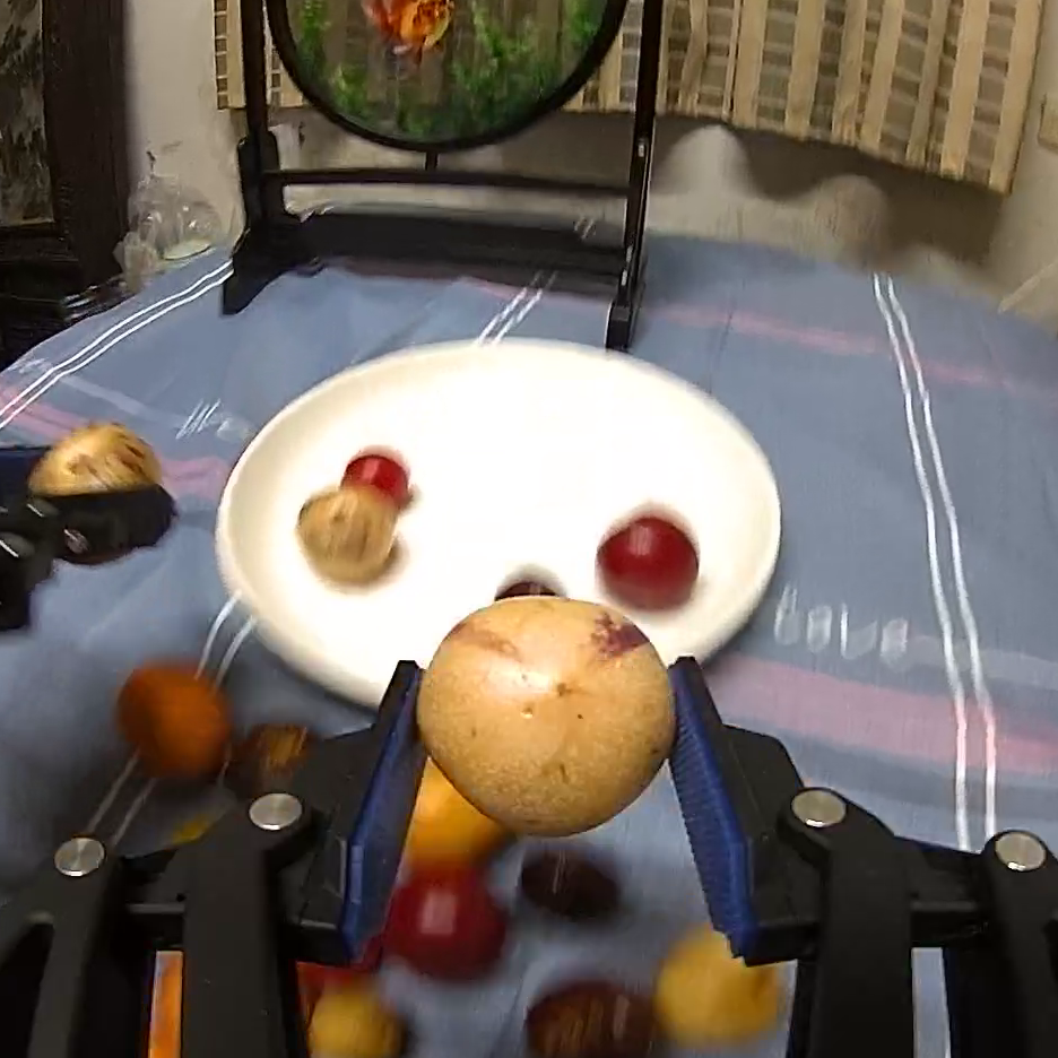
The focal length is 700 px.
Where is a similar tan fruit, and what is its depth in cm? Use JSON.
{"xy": [544, 716], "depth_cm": 9.4}
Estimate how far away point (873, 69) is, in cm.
75.2
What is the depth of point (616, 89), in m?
0.894
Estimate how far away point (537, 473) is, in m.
0.361
